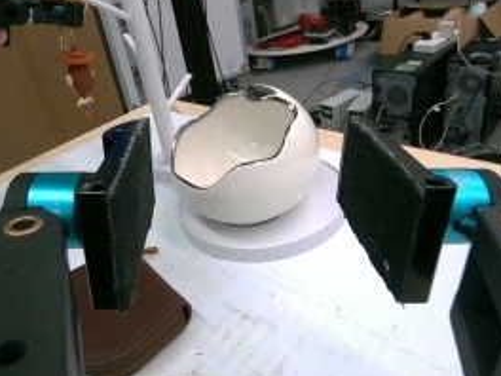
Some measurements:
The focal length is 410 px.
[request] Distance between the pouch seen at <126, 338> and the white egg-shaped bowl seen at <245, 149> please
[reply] roughly 21.7 cm
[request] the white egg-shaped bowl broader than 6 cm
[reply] Yes.
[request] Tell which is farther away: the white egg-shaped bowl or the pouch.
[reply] That would be the white egg-shaped bowl.
